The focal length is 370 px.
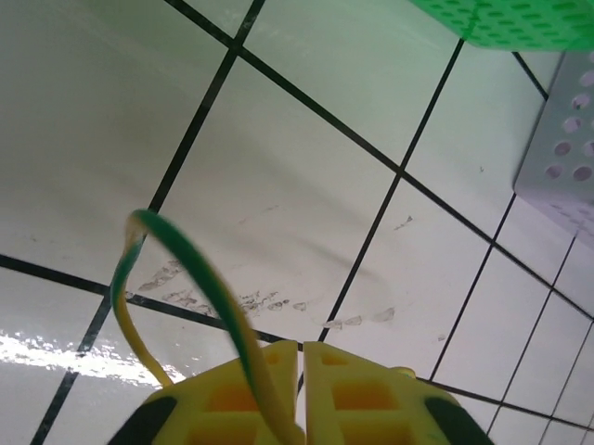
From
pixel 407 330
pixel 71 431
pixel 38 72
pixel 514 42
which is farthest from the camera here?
pixel 407 330

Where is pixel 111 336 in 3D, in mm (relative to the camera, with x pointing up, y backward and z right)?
(-41, -134, -67)

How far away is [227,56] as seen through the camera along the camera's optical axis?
5.29 inches

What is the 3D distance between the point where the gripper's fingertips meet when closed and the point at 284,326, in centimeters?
7.8

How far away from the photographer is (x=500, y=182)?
230mm

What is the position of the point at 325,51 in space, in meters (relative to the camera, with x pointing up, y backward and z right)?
(0.073, -0.153, 0.013)

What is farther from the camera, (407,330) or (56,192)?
(407,330)

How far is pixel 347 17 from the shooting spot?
155mm

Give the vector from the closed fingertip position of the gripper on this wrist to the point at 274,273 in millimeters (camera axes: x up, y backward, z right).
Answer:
(12, -68, -11)

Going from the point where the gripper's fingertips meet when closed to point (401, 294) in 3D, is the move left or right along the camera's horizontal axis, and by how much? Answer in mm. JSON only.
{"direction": "right", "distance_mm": 58}

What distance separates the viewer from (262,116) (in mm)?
145

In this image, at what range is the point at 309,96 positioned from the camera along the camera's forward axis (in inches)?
6.05

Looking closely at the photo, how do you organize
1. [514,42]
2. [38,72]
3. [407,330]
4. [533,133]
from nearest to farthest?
[38,72] → [514,42] → [407,330] → [533,133]

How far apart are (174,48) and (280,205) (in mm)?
71

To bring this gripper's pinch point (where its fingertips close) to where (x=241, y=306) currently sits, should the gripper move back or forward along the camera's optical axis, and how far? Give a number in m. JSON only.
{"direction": "forward", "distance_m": 0.064}

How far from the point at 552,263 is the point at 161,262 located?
11.40 inches

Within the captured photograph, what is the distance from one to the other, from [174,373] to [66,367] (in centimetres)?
3.9

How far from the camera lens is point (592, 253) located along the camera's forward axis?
314 mm

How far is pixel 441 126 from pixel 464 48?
1.66 inches

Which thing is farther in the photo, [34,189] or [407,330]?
[407,330]

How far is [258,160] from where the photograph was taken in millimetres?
148

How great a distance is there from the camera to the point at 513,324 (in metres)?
0.271

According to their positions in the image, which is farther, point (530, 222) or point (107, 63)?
point (530, 222)

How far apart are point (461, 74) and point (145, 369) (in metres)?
0.208

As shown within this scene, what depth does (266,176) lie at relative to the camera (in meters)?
0.151

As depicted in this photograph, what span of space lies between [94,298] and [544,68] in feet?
0.908

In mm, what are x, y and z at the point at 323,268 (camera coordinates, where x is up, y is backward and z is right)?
(-21, -175, 13)
